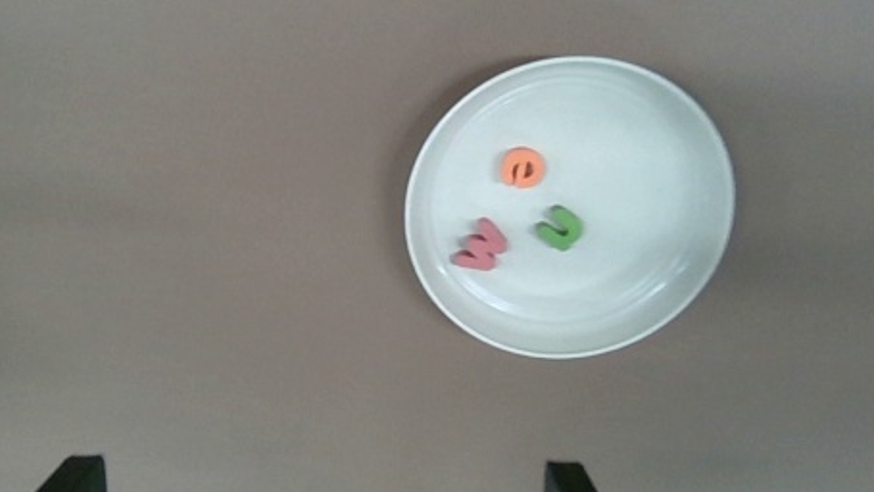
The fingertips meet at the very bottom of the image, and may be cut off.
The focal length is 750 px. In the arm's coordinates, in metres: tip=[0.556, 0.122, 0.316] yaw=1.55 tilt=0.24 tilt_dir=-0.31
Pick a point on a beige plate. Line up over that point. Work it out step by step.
Beige plate: pixel (671, 289)
Going straight down, the gripper lands at: (392, 129)
Gap right in the image ≈ 0.178 m
Gap up in the image ≈ -0.100 m
Image right, in the arm's axes = (cos(yaw), sin(yaw)) = (cos(1.55), sin(1.55)) = (0.021, 1.000)
Image up, in the arm's axes = (-sin(yaw), cos(yaw)) = (-1.000, 0.021)
Move = gap right · image right + gap up · image up = 0.178 · (0.021, 1.000) + (-0.100) · (-1.000, 0.021) = (0.104, 0.176) m
Goal = tip + move = (0.556, 0.122) + (0.104, 0.176) = (0.660, 0.298) m
Distance to move = √(0.104² + 0.176²) = 0.204 m
Lined up before the move (within 0.02 m)? 0.204 ≥ 0.02, so no
